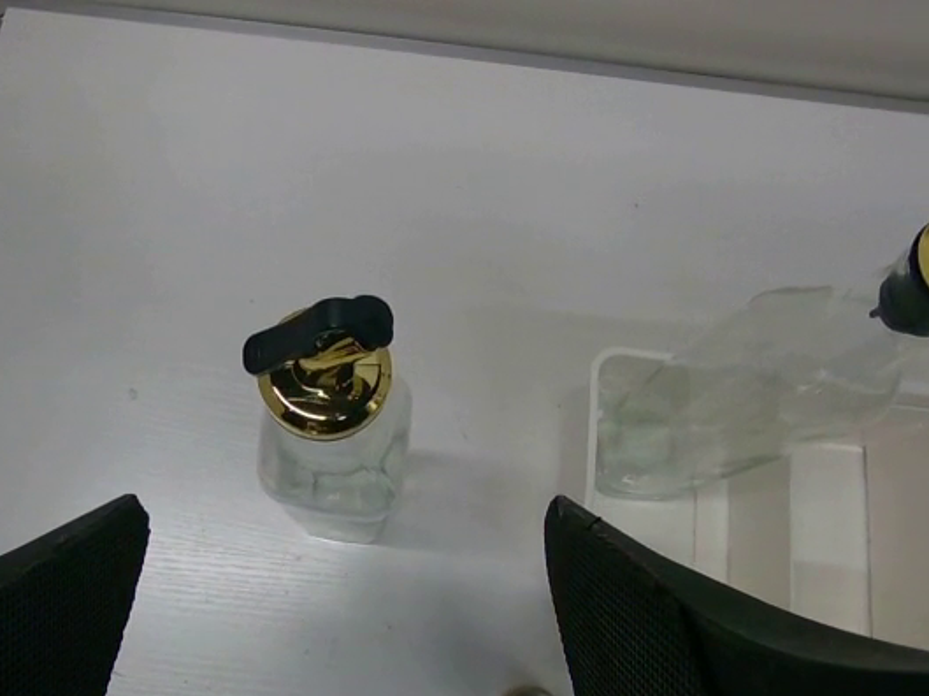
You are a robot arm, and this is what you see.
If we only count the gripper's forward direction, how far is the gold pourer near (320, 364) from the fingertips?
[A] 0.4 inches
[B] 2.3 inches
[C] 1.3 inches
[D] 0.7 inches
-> C
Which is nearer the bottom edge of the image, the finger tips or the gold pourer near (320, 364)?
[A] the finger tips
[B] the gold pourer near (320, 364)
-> A
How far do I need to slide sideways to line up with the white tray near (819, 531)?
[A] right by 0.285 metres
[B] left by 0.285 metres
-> A
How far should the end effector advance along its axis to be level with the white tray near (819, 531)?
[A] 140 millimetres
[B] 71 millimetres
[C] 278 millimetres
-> A
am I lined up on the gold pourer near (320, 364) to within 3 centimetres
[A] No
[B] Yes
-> B
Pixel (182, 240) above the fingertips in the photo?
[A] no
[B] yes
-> B
